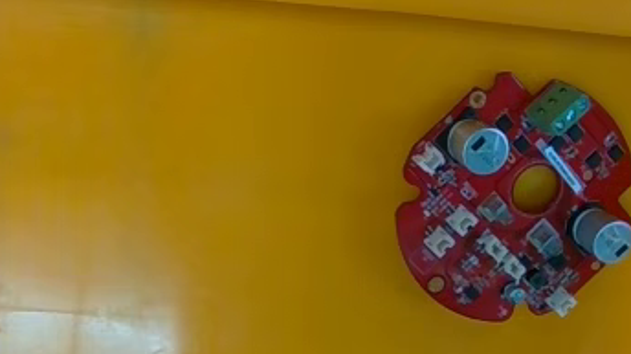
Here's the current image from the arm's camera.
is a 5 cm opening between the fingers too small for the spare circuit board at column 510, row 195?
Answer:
yes
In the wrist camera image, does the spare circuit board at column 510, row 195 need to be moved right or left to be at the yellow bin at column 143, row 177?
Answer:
left
